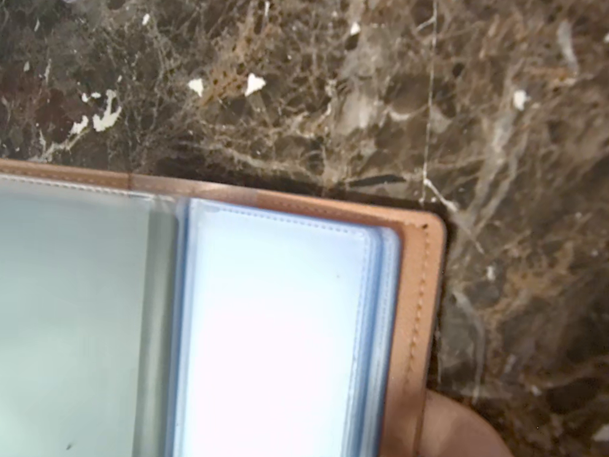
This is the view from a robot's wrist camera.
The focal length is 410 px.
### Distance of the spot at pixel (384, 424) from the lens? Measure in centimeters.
The camera is 10.3 centimeters from the spot at pixel (384, 424).

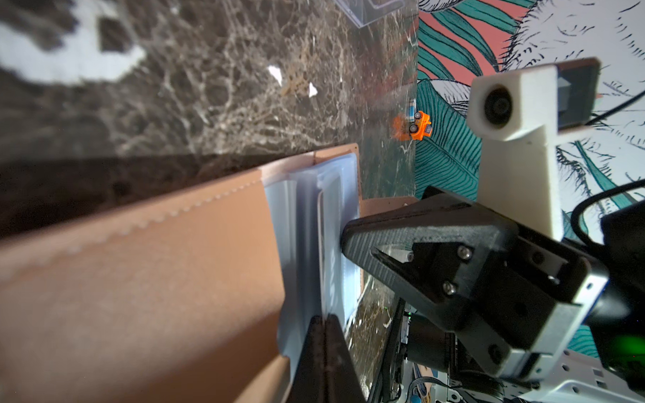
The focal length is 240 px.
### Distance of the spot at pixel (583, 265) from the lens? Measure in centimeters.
The camera is 10.4 centimeters from the spot at pixel (583, 265).

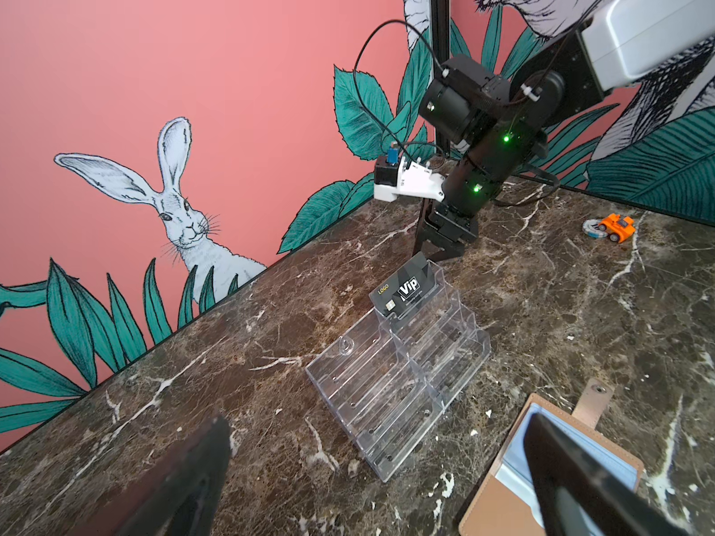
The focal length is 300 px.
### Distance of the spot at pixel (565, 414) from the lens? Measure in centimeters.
The camera is 31.7 centimeters from the spot at pixel (565, 414).

